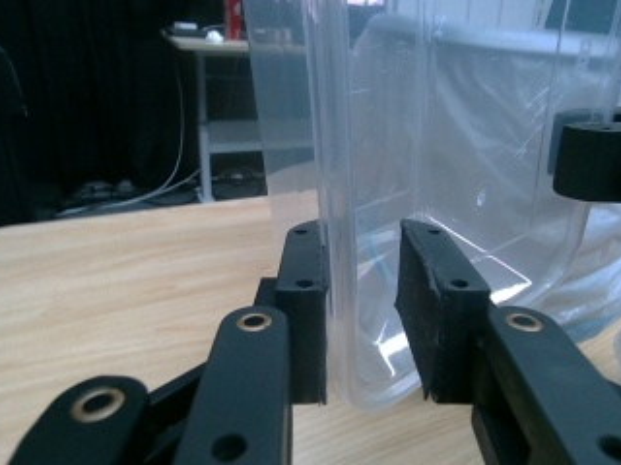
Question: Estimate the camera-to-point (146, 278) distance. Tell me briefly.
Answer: From the lens, point (146, 278) is about 0.42 m away.

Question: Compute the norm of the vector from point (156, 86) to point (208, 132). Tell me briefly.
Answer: The real-world distance between point (156, 86) and point (208, 132) is approximately 0.32 m.

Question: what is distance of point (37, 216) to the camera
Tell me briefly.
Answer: The distance between the lens and point (37, 216) is 1.46 m.

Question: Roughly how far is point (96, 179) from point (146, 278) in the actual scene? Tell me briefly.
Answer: distance from point (96, 179) to point (146, 278) is roughly 1.86 m

